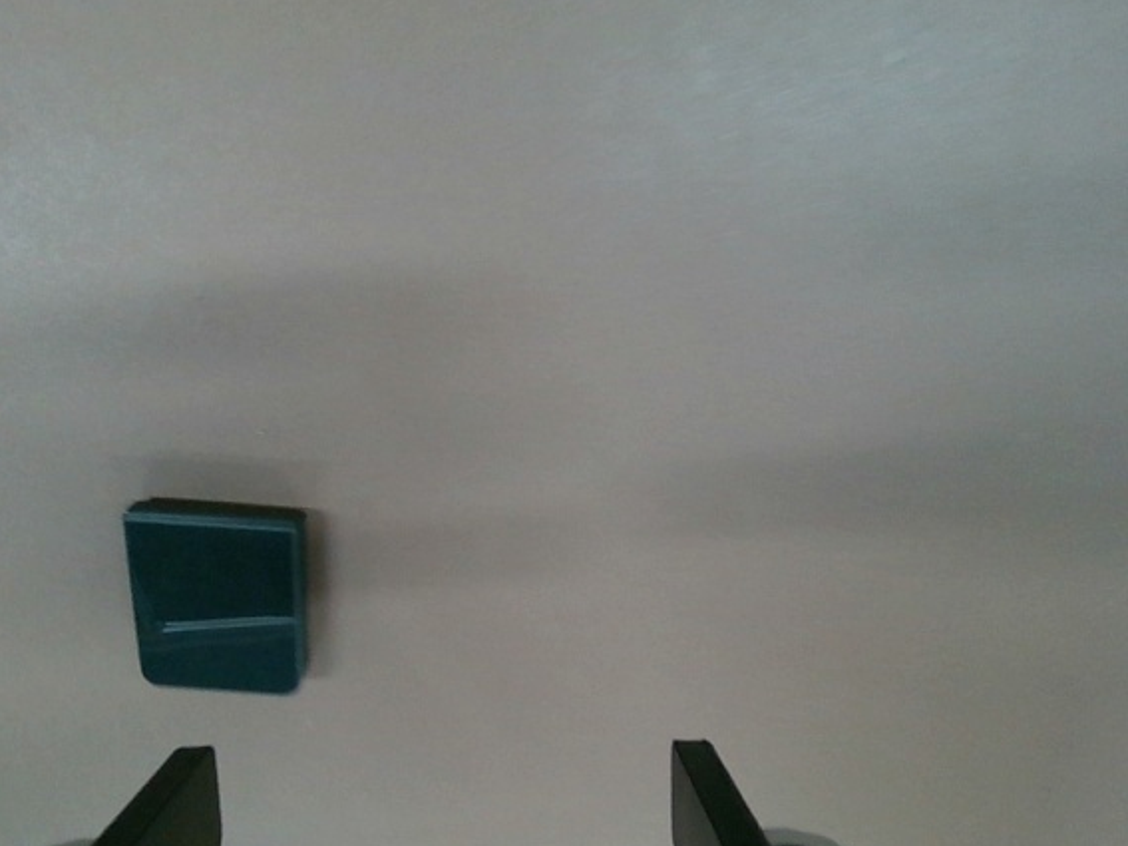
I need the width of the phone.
7.1 centimeters
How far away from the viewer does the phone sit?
31.5 centimeters
